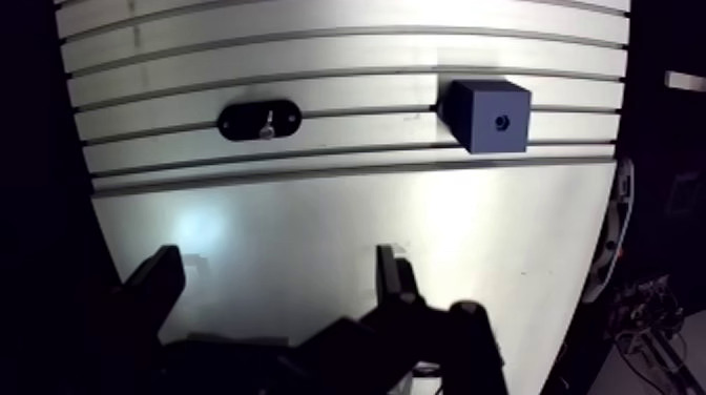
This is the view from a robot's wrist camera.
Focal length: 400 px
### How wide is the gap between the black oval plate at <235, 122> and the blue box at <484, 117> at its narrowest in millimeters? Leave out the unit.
169

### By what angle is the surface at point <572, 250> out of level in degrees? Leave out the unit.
0

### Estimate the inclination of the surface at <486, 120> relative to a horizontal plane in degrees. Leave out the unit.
2

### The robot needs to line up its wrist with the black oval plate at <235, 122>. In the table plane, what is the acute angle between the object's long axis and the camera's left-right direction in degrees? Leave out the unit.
2

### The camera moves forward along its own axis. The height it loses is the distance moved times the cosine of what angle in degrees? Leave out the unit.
24

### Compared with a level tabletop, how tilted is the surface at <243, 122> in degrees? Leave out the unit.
5

